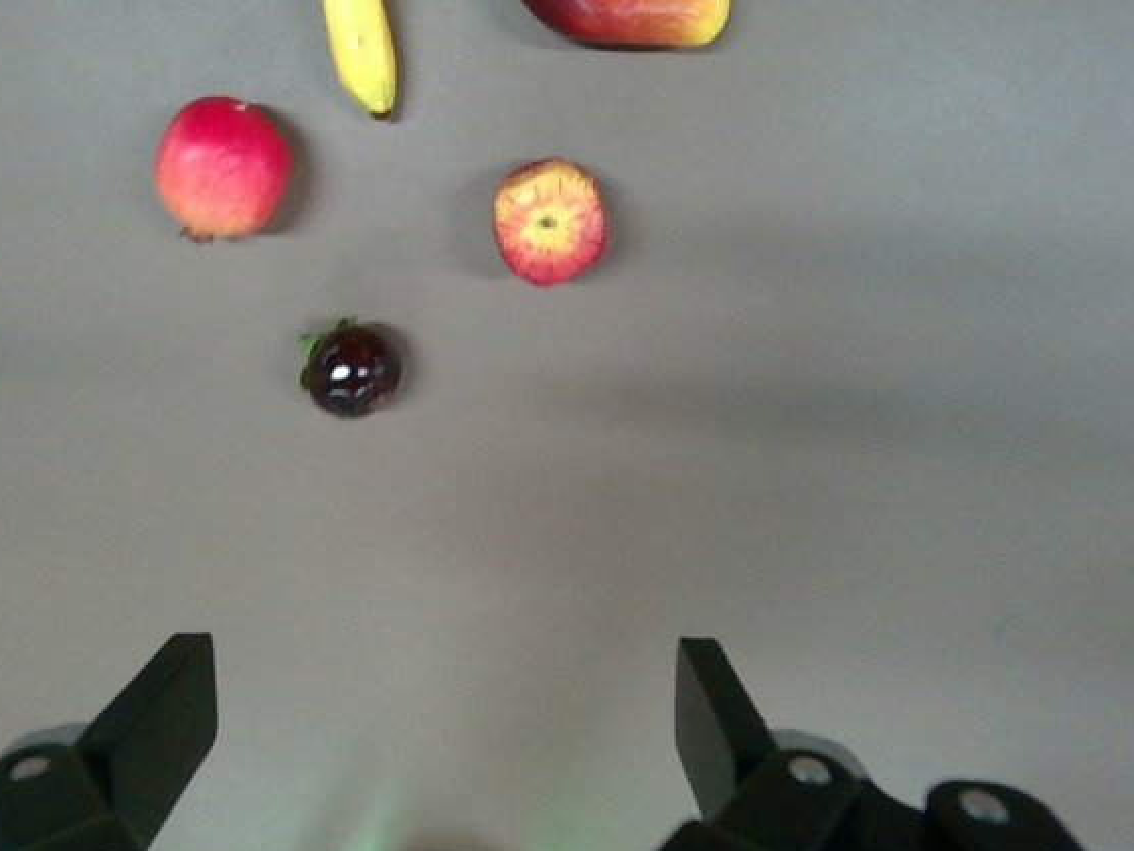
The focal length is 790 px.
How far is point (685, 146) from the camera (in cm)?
47.9
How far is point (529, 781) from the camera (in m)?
0.627
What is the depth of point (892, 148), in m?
0.472
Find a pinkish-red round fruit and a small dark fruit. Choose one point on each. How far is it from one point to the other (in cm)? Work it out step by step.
Pinkish-red round fruit: pixel (225, 161), depth ≈ 43.1 cm
Small dark fruit: pixel (351, 373), depth ≈ 48.2 cm
Difference across the image ≈ 13.1 cm
Depth difference = 48.2 - 43.1 = 5.1 cm
Straight-line distance = sqrt(difference across the image^2 + depth difference^2) = sqrt(13.1^2 + 5.1^2) = 14.1 cm
